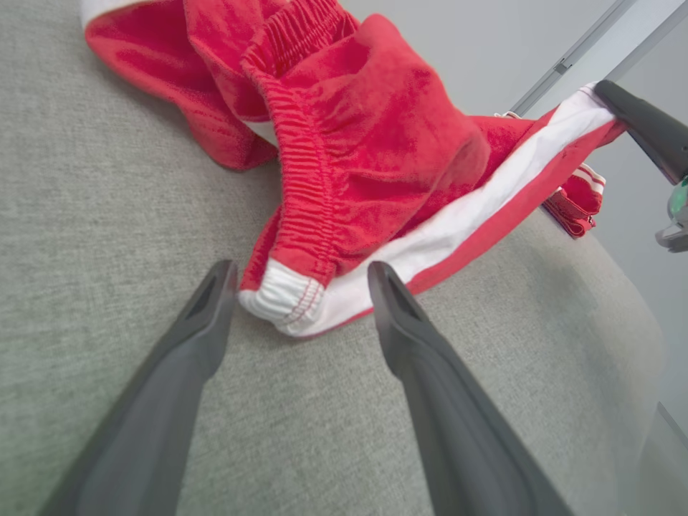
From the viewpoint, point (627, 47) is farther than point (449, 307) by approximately 64.1 cm.
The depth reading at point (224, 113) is 14.4 cm.
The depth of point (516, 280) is 25.8 cm.
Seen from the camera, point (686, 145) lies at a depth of 21.3 cm.
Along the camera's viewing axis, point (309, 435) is 11.4 cm out.
